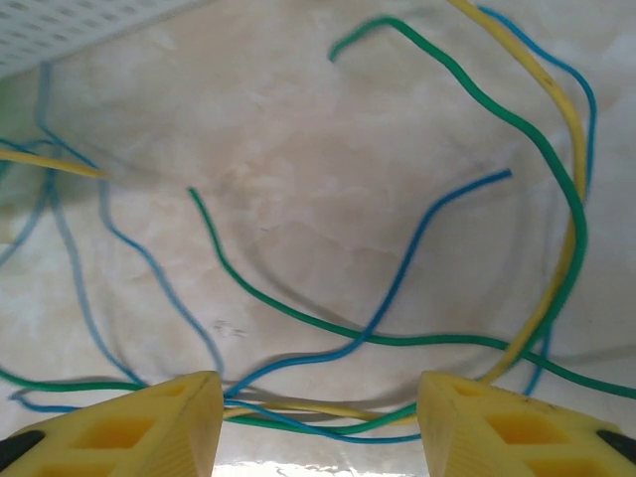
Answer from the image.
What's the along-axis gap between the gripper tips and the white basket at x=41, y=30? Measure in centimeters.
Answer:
13.5 centimeters.
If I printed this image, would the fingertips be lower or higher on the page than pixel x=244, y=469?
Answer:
Higher.
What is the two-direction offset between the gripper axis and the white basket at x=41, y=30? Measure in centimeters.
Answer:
Left: 12.8 centimeters; up: 8.3 centimeters.
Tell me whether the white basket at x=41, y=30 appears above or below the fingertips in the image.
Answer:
Above.
